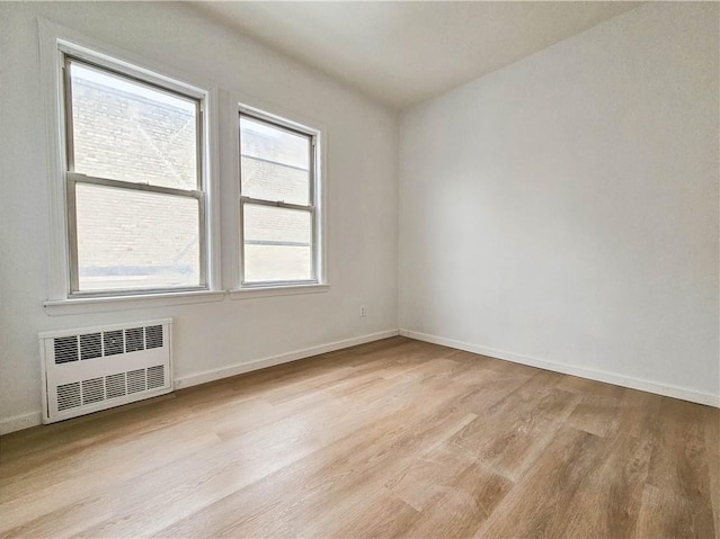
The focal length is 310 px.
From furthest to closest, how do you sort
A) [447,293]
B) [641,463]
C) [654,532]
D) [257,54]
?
[447,293] → [257,54] → [641,463] → [654,532]

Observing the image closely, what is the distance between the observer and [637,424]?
74.6 inches

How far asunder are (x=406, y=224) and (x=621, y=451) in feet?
9.65

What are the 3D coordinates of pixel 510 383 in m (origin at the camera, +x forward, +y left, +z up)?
(2.53, -1.23, -0.93)

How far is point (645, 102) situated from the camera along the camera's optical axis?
7.63 ft

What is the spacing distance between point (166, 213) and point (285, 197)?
42.0 inches

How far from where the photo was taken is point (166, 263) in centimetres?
234

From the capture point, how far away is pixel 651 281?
2.34 metres

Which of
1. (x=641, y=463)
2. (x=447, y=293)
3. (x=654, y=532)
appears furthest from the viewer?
(x=447, y=293)

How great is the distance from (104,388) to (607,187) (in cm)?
398

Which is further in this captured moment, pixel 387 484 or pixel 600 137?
pixel 600 137

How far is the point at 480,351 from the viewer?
331 cm

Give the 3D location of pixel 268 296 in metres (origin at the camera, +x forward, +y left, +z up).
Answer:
(2.86, 0.85, -0.25)

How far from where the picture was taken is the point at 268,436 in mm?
1746

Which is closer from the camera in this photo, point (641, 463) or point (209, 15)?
point (641, 463)

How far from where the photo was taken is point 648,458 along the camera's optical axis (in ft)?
5.16

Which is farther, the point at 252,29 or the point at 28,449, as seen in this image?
the point at 252,29

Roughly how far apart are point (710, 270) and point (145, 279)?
3.99 meters

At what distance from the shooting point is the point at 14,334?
177cm

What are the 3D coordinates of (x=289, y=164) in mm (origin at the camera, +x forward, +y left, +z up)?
(3088, 713, 1048)

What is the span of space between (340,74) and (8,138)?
8.67ft

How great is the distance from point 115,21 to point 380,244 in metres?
2.94

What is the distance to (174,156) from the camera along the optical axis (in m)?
2.37
